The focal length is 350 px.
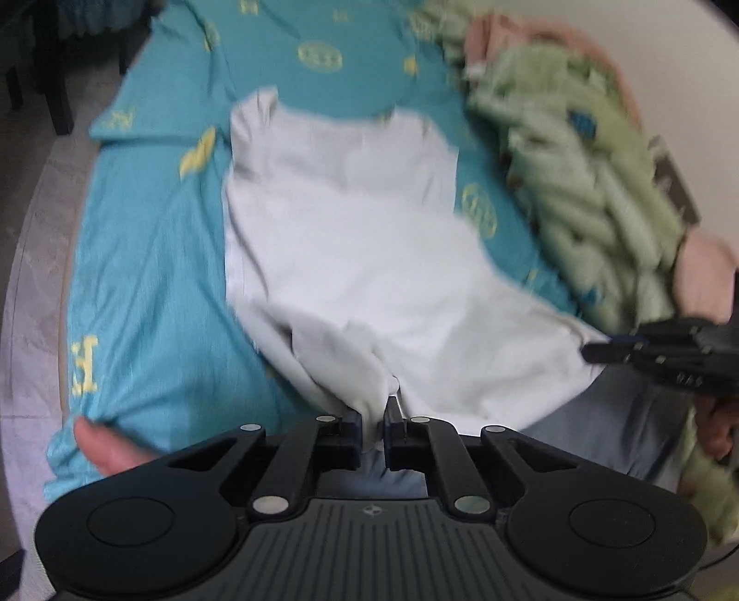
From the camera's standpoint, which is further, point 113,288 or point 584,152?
point 584,152

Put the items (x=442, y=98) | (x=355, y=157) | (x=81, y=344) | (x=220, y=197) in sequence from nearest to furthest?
(x=81, y=344)
(x=220, y=197)
(x=355, y=157)
(x=442, y=98)

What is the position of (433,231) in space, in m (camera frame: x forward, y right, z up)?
(0.346, 0.062, 0.094)

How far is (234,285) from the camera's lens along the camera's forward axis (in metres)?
0.27

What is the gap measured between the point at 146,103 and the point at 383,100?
34.2cm

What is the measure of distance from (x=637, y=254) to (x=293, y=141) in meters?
0.51

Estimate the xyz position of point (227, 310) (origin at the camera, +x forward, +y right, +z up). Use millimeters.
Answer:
(272, -123, 10)

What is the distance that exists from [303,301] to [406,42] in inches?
25.70

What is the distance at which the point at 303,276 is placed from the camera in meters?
0.28

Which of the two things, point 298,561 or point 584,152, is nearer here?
point 298,561

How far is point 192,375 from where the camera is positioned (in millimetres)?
247

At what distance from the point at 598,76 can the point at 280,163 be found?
648 mm

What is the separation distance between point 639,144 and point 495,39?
378mm

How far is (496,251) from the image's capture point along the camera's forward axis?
0.45 meters

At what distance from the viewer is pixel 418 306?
310 mm

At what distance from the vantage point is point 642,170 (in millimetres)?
396

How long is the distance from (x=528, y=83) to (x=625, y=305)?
1.408ft

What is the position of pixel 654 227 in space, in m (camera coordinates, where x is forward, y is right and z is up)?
(0.402, 0.454, 0.153)

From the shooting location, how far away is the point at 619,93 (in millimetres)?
471

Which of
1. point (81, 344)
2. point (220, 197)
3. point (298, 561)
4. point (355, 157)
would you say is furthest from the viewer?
point (355, 157)

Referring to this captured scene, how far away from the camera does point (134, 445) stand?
0.692ft

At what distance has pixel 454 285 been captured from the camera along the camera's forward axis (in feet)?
1.09

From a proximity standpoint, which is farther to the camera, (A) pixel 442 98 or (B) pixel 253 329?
(A) pixel 442 98
